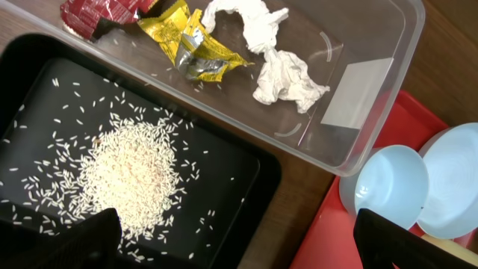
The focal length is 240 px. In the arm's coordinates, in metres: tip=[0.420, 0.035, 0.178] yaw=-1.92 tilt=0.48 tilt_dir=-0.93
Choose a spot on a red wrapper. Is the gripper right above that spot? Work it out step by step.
Red wrapper: at (84, 12)
Going straight down, the gripper lands at: (192, 155)
Gap right in the image: about -0.098 m
Gap up in the image: about 0.134 m
Image right, in the arm's axes = (cos(yaw), sin(yaw)) = (cos(-1.92), sin(-1.92)) = (-0.342, -0.940)
Image up, in the arm's axes = (-sin(yaw), cos(yaw)) = (0.940, -0.342)
Move = gap right * image right + gap up * image up = -0.098 * (-0.342, -0.940) + 0.134 * (0.940, -0.342) = (0.159, 0.046) m
Target = tip + move = (0.420, 0.035) + (0.159, 0.046) = (0.579, 0.081) m
Distance to move = sqrt(0.159^2 + 0.046^2) = 0.166 m
Lined up (within 0.02 m)? 0.166 >= 0.02, so no
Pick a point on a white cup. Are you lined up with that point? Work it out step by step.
White cup: at (387, 187)
Going straight down, the gripper lands at: (192, 155)
Gap right in the image: about 0.284 m
Gap up in the image: about -0.057 m
Image right, in the arm's axes = (cos(yaw), sin(yaw)) = (cos(-1.92), sin(-1.92)) = (-0.342, -0.940)
Image up, in the arm's axes = (-sin(yaw), cos(yaw)) = (0.940, -0.342)
Move = gap right * image right + gap up * image up = 0.284 * (-0.342, -0.940) + (-0.057) * (0.940, -0.342) = (-0.151, -0.247) m
Target = tip + move = (0.420, 0.035) + (-0.151, -0.247) = (0.269, -0.212) m
Distance to move = sqrt((-0.151)^2 + (-0.247)^2) = 0.289 m
Lined up (within 0.02 m)? 0.289 >= 0.02, so no
